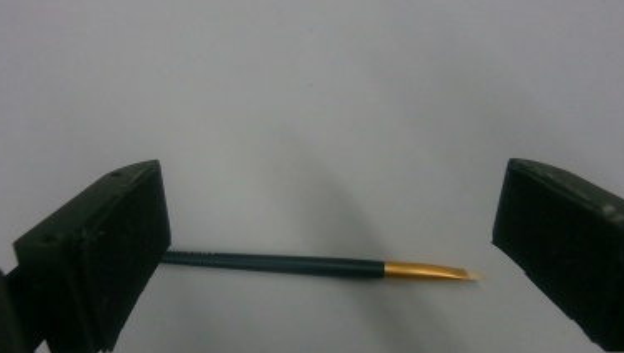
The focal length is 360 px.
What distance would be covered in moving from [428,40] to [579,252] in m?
0.148

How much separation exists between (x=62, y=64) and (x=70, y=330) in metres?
0.169

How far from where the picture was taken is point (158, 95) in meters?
0.179

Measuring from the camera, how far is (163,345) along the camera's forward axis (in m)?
0.146

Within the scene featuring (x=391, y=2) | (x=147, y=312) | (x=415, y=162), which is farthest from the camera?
(x=391, y=2)

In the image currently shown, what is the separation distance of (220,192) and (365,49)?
10.3cm

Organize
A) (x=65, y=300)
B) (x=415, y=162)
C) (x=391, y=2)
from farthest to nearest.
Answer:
(x=391, y=2) > (x=415, y=162) > (x=65, y=300)

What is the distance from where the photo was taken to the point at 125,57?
0.604 ft

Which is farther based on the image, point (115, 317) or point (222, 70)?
point (222, 70)

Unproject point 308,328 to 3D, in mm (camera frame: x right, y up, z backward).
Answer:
(-1, -63, -148)

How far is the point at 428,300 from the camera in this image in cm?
15.3

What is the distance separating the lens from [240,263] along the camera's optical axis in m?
0.153

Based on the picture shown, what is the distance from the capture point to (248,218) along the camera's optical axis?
16.2cm

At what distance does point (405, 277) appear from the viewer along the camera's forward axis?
153 mm

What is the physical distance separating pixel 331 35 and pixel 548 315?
0.163 metres

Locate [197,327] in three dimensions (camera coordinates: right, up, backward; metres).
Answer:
(-0.048, -0.063, -0.148)

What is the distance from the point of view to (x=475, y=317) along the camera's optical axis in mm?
151

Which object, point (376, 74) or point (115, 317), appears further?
point (376, 74)

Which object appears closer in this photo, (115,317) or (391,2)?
(115,317)

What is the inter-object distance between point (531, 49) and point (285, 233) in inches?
6.17

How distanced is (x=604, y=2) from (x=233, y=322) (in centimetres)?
24.7

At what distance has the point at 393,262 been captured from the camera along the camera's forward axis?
6.05 inches

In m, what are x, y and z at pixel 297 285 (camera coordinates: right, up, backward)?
(-0.006, -0.047, -0.154)
